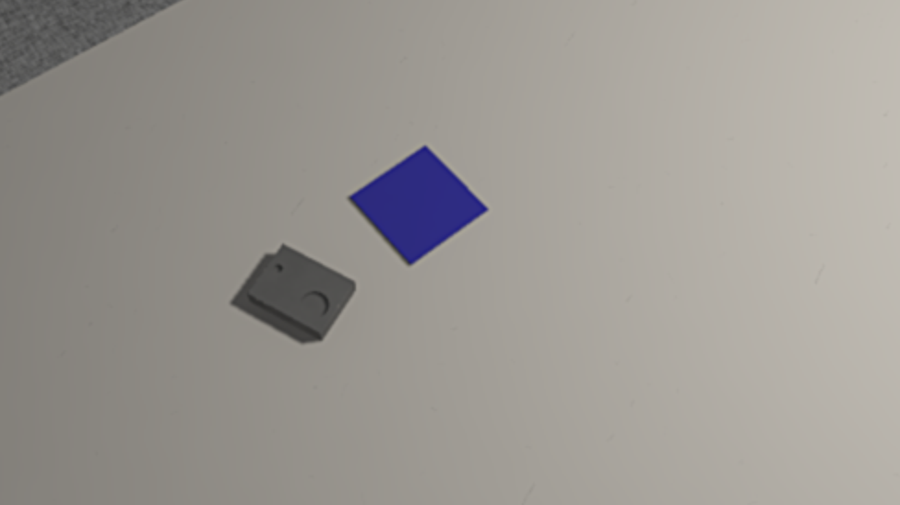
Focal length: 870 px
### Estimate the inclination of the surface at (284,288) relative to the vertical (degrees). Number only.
90

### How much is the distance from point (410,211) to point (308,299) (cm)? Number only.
13.3

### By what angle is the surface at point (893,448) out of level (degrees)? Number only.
0

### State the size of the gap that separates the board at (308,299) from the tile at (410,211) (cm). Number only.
5.4

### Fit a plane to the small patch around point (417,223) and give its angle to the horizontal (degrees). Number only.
0

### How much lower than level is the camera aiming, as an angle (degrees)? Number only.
62

